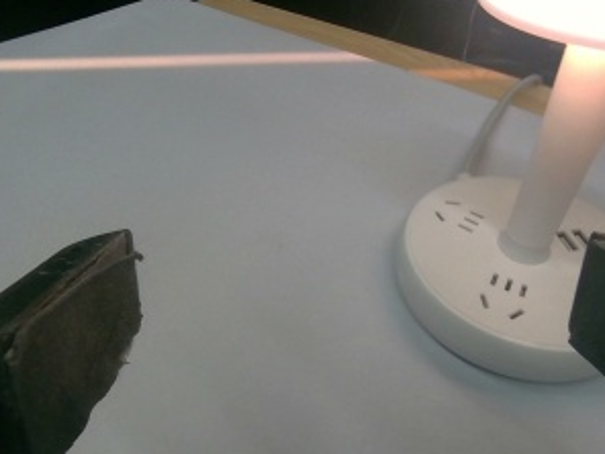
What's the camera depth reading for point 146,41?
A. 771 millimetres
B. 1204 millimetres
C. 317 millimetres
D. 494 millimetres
D. 494 millimetres
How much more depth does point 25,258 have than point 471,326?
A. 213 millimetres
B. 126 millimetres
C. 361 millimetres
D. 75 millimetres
D. 75 millimetres
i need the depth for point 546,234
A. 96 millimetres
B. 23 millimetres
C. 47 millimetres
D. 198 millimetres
D. 198 millimetres
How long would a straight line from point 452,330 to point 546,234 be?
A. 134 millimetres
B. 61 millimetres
B. 61 millimetres
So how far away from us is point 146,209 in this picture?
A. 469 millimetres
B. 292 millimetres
B. 292 millimetres
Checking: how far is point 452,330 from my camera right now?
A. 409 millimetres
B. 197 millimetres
B. 197 millimetres
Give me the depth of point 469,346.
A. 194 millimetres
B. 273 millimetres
A. 194 millimetres
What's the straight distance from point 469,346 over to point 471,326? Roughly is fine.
12 millimetres
